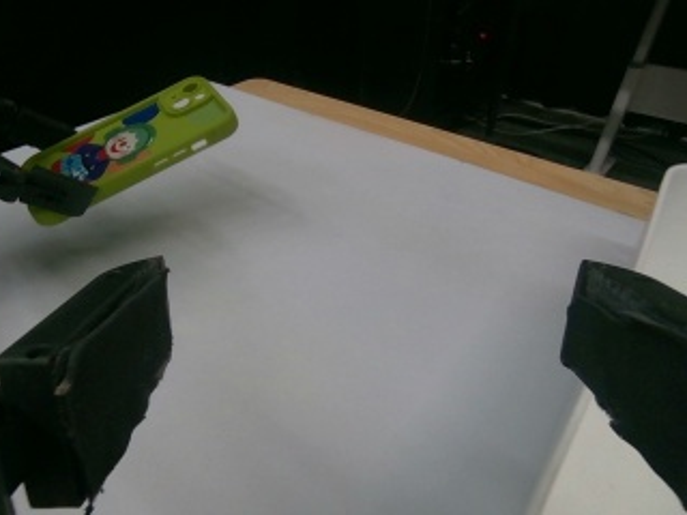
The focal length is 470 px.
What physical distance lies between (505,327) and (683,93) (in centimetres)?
155.8

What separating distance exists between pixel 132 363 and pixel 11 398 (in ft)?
0.060

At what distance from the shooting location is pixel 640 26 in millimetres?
1815

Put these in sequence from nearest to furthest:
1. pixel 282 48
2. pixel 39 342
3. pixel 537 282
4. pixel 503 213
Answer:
pixel 39 342, pixel 537 282, pixel 503 213, pixel 282 48

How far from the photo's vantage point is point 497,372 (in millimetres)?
280

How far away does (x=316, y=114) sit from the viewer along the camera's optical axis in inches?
23.92

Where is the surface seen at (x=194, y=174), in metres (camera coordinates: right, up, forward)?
(-0.147, 0.082, 0.453)

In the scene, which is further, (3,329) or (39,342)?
(3,329)

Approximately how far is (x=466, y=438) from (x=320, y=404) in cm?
8.0

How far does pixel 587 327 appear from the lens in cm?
8.5

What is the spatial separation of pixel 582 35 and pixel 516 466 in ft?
7.101

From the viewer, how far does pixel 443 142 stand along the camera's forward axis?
557 mm

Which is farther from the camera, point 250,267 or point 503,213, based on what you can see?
point 503,213

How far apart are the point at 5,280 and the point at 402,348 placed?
29.5cm

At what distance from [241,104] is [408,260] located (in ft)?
1.167

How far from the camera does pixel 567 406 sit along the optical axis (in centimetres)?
26.3

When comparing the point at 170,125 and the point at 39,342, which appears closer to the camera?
the point at 39,342

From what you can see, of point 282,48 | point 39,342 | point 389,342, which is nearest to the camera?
point 39,342

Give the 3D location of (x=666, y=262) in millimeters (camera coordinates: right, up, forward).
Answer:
(208, -3, 310)

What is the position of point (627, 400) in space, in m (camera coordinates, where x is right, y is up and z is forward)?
(0.046, -0.023, 0.078)

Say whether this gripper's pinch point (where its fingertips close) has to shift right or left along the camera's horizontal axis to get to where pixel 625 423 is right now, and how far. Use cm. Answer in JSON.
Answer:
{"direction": "right", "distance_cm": 4.3}

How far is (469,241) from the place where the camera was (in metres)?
0.377

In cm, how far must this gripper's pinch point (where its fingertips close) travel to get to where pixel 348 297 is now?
21.5

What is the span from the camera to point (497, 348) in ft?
0.967

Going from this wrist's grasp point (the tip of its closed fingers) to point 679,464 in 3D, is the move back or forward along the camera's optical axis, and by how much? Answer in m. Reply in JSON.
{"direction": "back", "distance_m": 0.044}

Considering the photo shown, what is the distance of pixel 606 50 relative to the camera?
75.55 inches

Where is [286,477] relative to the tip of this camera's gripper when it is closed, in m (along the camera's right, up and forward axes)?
(-0.031, -0.103, 0.117)
